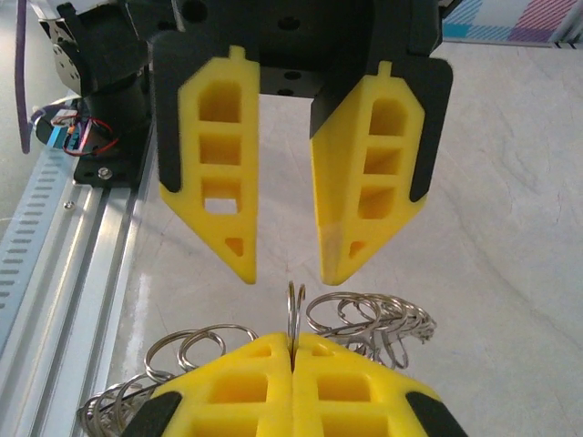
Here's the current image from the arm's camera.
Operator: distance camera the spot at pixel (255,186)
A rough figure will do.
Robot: Looks like 10 cm.
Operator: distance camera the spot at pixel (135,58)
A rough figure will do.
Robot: Looks like 35 cm.
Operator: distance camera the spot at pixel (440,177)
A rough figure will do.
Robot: Looks like 44 cm.
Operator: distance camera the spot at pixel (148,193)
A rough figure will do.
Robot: Looks like 39 cm.
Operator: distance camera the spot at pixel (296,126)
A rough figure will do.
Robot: Looks like 47 cm.
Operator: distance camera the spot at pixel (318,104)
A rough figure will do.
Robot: Looks like 14 cm.
